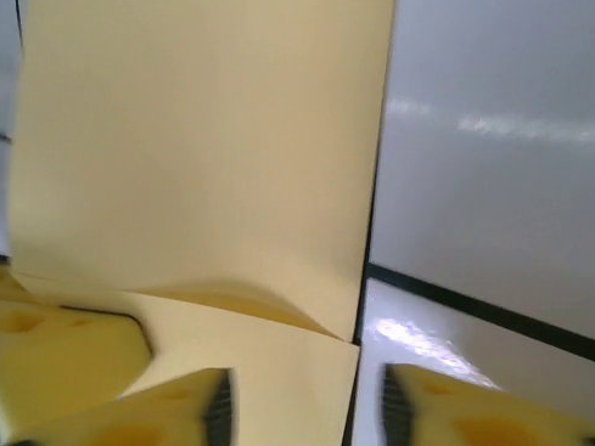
the surface at (310, 158) distance from viewpoint	12 centimetres
the surface at (150, 441) distance from viewpoint	7 centimetres
the surface at (568, 397) distance from viewpoint	9 centimetres
